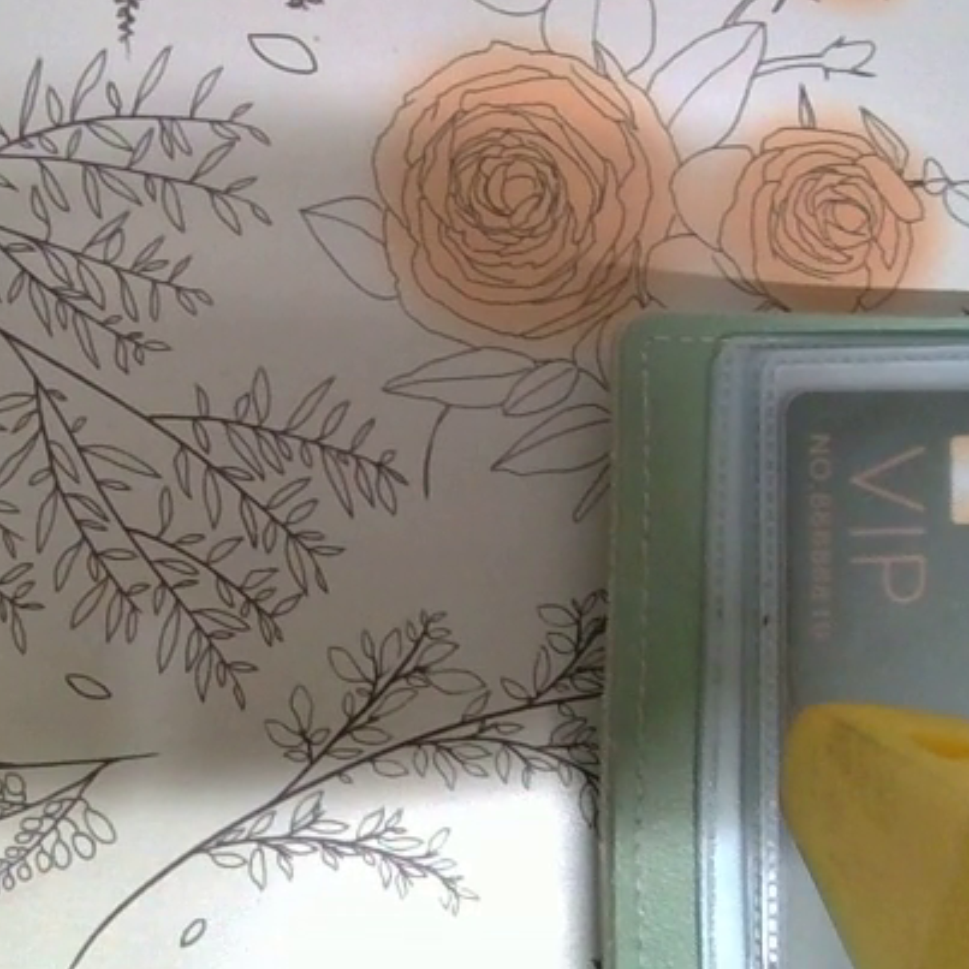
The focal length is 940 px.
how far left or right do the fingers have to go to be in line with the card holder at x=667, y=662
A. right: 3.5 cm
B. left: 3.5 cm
A
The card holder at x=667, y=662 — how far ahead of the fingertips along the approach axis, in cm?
2.2 cm
